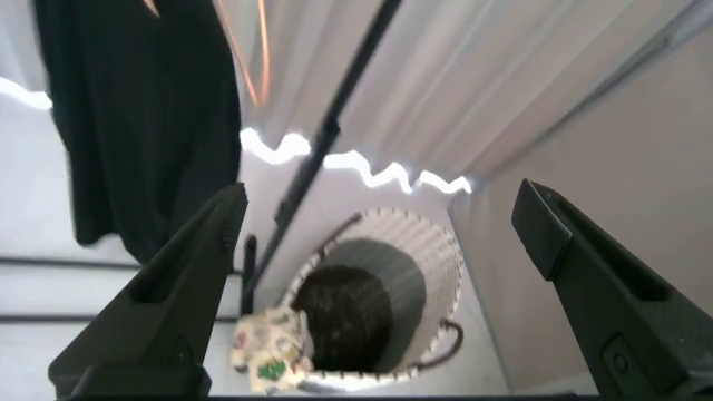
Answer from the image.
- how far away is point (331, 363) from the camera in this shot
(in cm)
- Depth: 102.6 cm.
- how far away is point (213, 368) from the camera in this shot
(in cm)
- Depth: 94.0 cm.
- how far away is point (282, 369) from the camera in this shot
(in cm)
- Depth: 59.9 cm.
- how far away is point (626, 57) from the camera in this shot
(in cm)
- Depth: 115.4 cm.
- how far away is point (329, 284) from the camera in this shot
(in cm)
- Depth: 112.1 cm.
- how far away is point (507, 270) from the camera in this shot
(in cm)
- Depth: 133.7 cm.
